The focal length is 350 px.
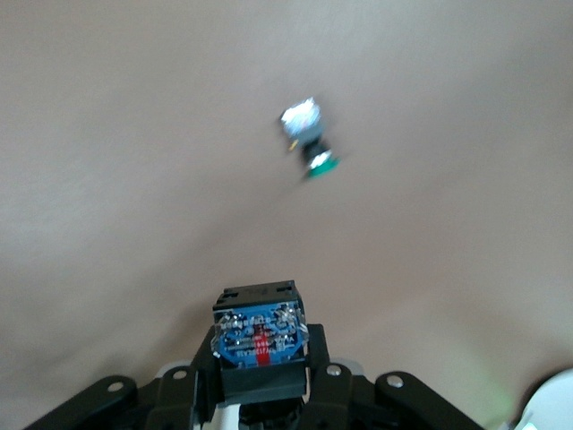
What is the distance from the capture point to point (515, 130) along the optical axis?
0.410 metres

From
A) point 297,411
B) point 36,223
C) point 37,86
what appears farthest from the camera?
point 36,223

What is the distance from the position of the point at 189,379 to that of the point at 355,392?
0.055m

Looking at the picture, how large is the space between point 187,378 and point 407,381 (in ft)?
0.233

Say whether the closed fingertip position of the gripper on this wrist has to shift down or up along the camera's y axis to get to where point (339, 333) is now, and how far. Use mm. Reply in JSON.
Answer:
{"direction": "down", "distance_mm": 101}

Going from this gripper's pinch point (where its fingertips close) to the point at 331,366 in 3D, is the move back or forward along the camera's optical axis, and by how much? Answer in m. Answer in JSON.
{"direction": "back", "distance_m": 0.046}

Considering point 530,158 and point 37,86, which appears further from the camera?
point 530,158

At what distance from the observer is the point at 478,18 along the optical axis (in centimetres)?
37.3

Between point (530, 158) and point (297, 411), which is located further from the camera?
point (530, 158)

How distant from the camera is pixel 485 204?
43.4 cm

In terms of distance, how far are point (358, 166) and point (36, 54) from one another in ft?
1.208

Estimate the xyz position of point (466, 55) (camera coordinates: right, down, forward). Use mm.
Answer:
(198, -179, 383)

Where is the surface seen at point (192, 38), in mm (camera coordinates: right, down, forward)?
(-102, -188, 364)

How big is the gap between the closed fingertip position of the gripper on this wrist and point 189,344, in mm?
345

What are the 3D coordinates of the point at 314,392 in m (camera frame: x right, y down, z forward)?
(0.008, 0.054, 0.105)

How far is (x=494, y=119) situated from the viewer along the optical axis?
40.5cm

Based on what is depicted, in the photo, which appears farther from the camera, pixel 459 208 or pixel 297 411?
pixel 459 208

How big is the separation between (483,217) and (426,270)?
9.8 centimetres

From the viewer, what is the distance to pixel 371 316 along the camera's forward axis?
470 millimetres

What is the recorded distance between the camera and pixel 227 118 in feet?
1.276

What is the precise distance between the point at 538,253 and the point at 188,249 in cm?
45.8

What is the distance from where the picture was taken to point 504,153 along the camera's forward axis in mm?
417

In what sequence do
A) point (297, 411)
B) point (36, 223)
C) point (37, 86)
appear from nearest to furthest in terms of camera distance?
point (297, 411), point (37, 86), point (36, 223)

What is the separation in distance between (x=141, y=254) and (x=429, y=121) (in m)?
0.382

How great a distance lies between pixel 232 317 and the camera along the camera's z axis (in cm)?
13.4

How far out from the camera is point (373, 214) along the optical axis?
43.0cm

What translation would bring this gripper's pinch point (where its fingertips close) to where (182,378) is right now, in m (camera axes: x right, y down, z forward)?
(-0.025, -0.006, -0.049)
